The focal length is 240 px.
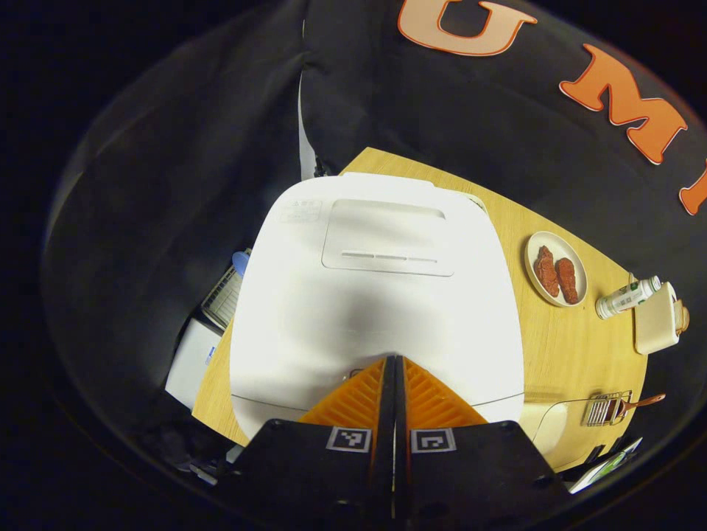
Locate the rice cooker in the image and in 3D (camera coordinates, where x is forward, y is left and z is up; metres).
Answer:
[373, 296], at (0.151, -0.013, -0.023)

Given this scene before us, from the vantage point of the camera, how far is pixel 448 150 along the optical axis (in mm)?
553

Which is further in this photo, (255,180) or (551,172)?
(255,180)

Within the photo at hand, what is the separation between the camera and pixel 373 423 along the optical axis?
0.066 m

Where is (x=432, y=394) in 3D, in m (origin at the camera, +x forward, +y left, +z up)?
(0.084, -0.032, -0.064)

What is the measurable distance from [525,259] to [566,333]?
204 millimetres

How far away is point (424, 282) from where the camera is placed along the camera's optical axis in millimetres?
156

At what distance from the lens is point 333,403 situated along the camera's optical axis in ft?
0.267

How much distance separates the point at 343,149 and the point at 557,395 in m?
1.030

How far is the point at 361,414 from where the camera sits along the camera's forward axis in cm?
7.3

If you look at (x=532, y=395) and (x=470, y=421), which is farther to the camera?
(x=532, y=395)

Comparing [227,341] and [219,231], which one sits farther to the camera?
[219,231]

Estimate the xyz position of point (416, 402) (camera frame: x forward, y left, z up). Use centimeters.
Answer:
(8.0, -2.4, -6.5)

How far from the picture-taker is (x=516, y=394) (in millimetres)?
107

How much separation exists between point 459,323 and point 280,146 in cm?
89.3

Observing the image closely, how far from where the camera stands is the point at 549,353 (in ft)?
0.949

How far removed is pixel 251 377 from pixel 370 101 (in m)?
0.774

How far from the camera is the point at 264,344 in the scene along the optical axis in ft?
0.433
